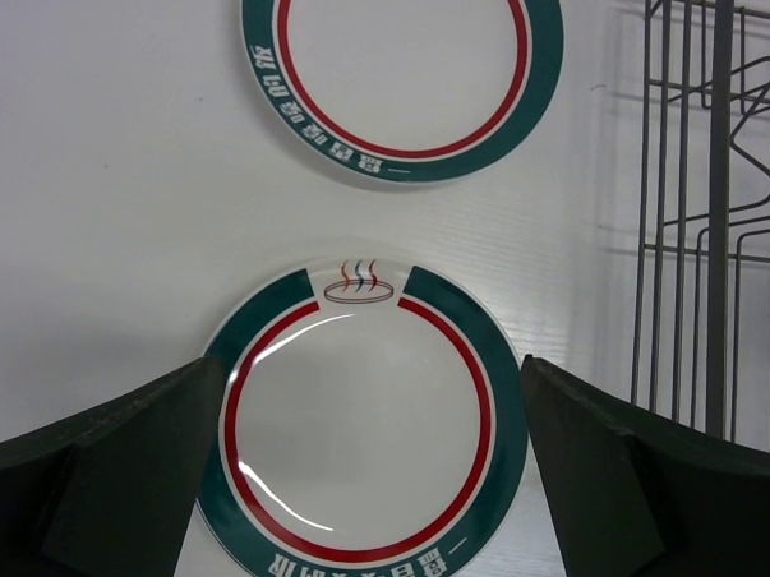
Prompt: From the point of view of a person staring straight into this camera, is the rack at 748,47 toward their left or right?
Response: left

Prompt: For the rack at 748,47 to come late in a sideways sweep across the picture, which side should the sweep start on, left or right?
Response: left

